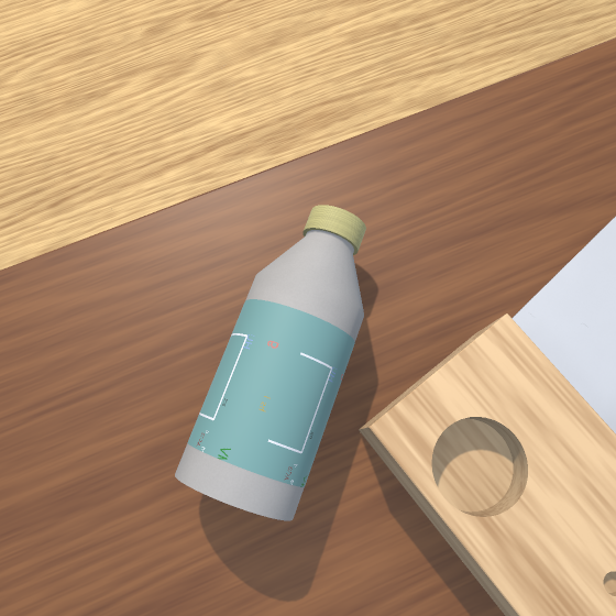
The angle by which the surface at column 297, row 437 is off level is 40 deg.
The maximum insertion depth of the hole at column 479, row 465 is 1.7 cm.
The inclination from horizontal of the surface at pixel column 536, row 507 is 0 deg.
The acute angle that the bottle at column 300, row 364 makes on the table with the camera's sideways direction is 70 deg.
